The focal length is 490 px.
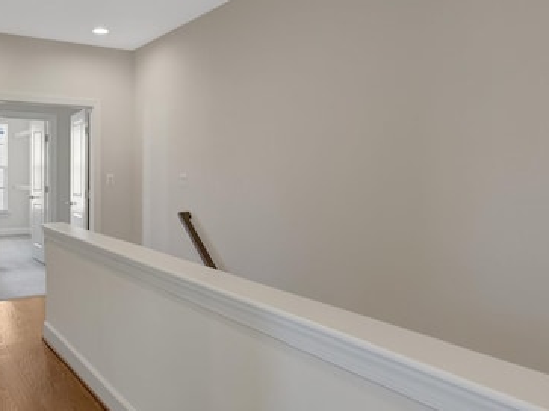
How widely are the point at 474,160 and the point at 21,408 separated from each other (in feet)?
8.65

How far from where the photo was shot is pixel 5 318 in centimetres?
411

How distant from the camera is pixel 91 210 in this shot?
5.01 meters

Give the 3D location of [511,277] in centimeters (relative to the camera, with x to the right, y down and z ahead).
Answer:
(100, 30, 231)

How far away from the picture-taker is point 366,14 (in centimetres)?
283

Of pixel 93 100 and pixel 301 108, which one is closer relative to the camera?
pixel 301 108

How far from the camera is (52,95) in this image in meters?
4.67

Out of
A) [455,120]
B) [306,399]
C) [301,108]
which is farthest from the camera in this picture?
[301,108]

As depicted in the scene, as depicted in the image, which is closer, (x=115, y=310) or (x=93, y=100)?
(x=115, y=310)

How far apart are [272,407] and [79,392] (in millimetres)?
1780

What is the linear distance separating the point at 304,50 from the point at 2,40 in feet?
10.2

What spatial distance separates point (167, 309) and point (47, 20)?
330 centimetres

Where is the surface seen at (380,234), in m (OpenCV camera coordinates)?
(0.56, 0.16, 2.82)

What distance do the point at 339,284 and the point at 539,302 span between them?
1081 millimetres

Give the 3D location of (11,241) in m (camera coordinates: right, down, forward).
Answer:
(-4.88, 0.67, 8.55)

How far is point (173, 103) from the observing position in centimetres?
461

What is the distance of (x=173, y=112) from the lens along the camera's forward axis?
182 inches

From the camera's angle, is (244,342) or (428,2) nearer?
(244,342)

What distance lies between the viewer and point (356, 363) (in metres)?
1.25

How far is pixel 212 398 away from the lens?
1774 mm

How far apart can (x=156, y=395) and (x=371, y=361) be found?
128 cm

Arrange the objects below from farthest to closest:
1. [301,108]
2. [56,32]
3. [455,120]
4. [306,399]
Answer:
[56,32] → [301,108] → [455,120] → [306,399]

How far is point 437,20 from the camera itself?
250 cm
